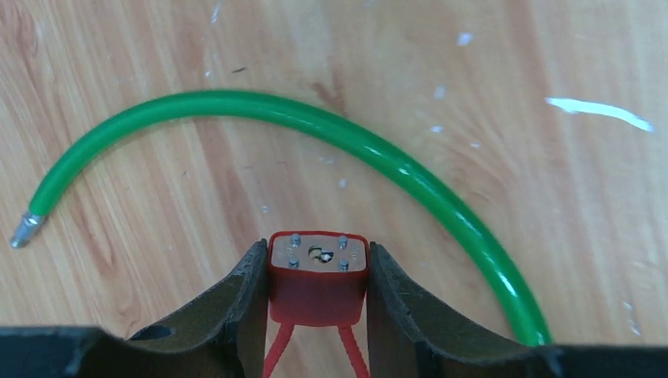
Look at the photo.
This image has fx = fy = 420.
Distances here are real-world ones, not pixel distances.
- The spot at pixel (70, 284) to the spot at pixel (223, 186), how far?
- 127 millimeters
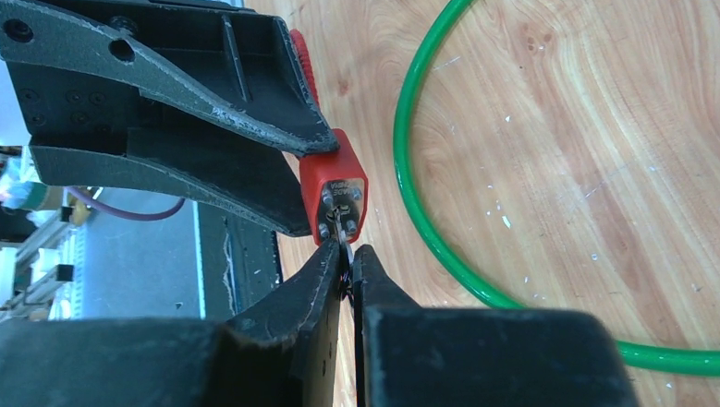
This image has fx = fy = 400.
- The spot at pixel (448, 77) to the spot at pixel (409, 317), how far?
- 295 millimeters
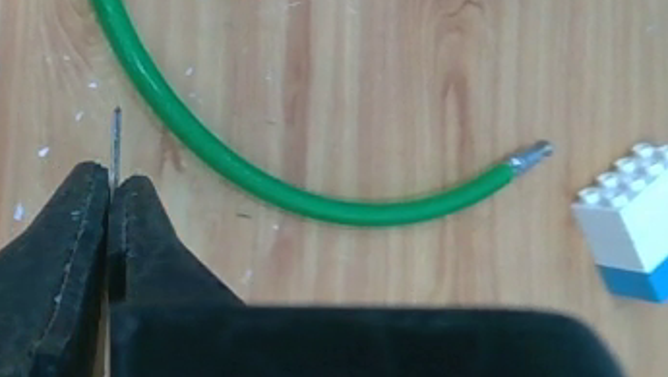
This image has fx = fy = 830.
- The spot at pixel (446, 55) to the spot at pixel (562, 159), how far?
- 96 millimeters
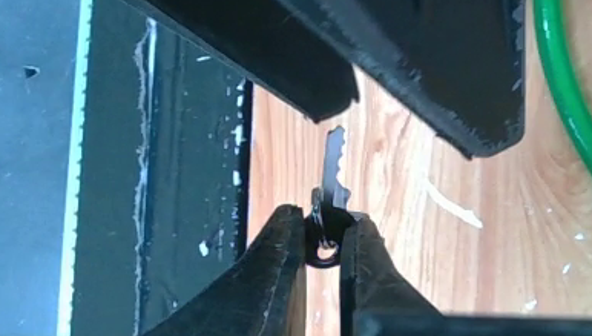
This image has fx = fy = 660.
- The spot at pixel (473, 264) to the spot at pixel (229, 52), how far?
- 179 millimeters
